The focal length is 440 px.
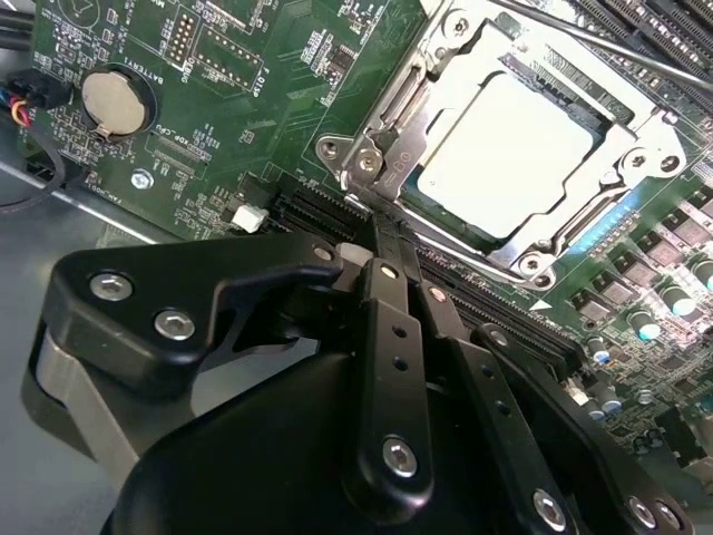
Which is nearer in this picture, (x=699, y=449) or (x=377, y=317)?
(x=377, y=317)

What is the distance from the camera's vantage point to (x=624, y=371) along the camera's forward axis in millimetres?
191

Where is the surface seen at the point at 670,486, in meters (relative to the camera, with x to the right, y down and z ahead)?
(0.145, 0.101, 0.200)

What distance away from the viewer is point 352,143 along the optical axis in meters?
0.14

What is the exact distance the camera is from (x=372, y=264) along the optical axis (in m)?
0.12

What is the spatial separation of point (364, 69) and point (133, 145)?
0.08 meters

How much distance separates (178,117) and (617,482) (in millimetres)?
153

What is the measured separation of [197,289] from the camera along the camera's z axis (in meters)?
0.08

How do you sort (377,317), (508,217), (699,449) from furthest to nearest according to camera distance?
(699,449), (508,217), (377,317)

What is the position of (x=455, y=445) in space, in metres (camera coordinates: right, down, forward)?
(0.018, 0.032, 0.079)

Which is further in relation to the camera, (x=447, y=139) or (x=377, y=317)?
(x=447, y=139)

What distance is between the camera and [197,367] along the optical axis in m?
0.07

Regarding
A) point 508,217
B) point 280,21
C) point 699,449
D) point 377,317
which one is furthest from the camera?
point 699,449

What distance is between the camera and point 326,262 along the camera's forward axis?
10.7cm

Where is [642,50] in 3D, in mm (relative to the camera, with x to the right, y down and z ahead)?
(81, -60, 122)

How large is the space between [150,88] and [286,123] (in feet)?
0.15

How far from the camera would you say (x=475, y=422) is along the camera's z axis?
8.0cm

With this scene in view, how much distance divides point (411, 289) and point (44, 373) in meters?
0.09

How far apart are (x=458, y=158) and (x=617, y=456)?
0.09 metres

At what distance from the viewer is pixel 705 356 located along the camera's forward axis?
18.2cm

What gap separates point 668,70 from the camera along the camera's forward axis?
0.408ft

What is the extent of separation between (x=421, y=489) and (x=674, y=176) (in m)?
0.14

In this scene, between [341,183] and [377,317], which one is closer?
[377,317]
